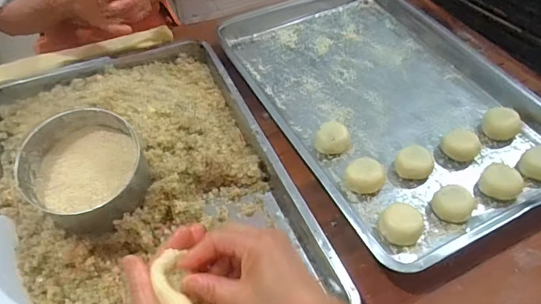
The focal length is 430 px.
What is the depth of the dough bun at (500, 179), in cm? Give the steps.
Endpoints: (477, 183), (524, 182)
Physical span ~ 6.7 cm
Span in pixels = sqrt((524 - 477)**2 + (183 - 182)**2) = 47 px
Distance = focal length * physical span / span in pixels = 430 * 6.7 / 47 = 61.3 cm
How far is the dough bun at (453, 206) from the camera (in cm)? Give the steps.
Endpoints: (430, 204), (476, 204)
Physical span ~ 6.2 cm
Span in pixels = 476 - 430 = 46 px
Distance = focal length * physical span / span in pixels = 430 * 6.2 / 46 = 58.0 cm
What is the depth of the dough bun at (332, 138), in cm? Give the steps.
Endpoints: (314, 141), (351, 141)
Physical span ~ 5.9 cm
Span in pixels = 351 - 314 = 37 px
Distance = focal length * physical span / span in pixels = 430 * 5.9 / 37 = 68.6 cm
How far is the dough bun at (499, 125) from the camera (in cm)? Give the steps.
Endpoints: (481, 123), (522, 123)
Physical span ~ 6.6 cm
Span in pixels = 522 - 481 = 41 px
Distance = focal length * physical span / span in pixels = 430 * 6.6 / 41 = 69.2 cm
